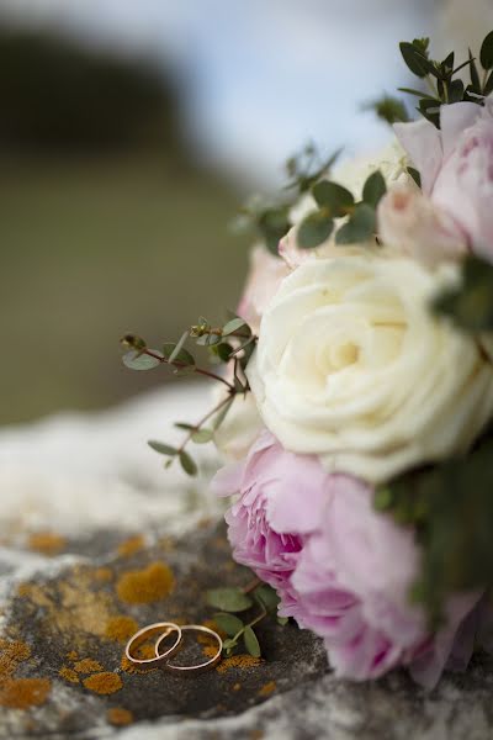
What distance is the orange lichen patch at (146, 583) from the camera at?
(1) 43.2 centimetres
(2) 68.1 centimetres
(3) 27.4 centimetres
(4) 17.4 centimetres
(1) 43.2 centimetres
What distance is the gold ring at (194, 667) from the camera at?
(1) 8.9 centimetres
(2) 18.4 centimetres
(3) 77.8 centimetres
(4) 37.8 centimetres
(4) 37.8 centimetres
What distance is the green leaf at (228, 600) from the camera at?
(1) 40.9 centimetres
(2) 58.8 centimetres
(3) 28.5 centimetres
(1) 40.9 centimetres
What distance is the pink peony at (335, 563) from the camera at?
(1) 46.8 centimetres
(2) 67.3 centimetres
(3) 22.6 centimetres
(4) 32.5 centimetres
(4) 32.5 centimetres
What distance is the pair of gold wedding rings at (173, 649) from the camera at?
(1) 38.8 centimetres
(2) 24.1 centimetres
(1) 38.8 centimetres
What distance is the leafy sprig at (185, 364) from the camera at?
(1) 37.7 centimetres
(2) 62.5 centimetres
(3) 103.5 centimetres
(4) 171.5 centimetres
(1) 37.7 centimetres
